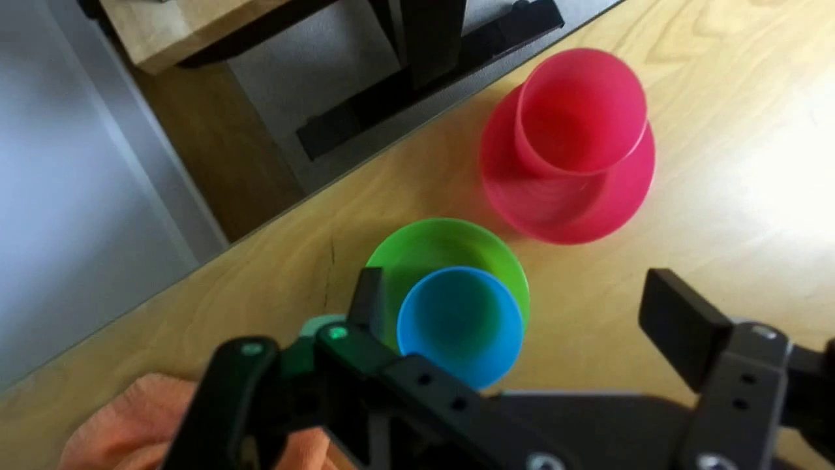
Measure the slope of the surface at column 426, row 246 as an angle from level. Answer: 28 degrees
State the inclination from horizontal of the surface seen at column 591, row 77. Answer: 66 degrees
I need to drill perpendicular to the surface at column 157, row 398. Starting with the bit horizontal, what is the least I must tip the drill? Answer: 88 degrees
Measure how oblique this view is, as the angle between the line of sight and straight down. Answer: 2 degrees
